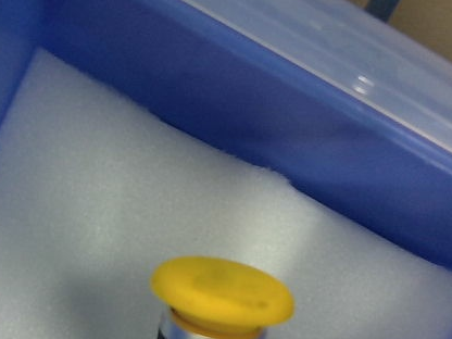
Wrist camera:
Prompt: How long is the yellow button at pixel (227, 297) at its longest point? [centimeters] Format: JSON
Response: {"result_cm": 4.0}

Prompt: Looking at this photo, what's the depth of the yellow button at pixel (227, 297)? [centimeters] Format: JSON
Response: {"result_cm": 13.4}

